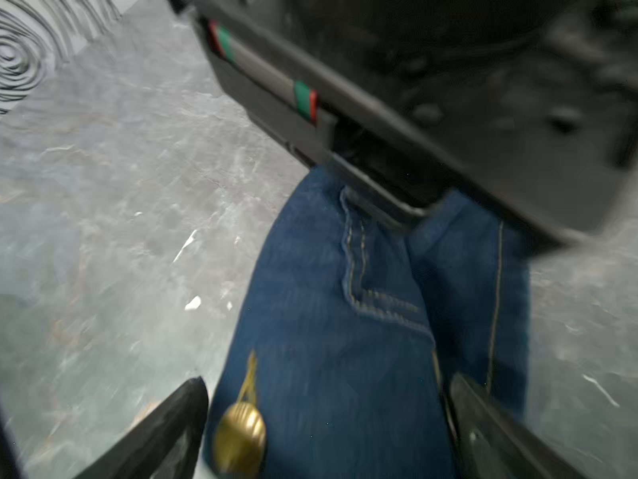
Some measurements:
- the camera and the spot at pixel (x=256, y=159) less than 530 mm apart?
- Yes.
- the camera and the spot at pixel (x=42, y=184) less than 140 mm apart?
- No.
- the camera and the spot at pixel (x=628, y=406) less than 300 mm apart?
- Yes.
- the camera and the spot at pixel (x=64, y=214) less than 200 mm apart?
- No.
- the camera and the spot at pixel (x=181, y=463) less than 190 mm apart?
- Yes.
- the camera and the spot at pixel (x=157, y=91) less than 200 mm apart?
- No.
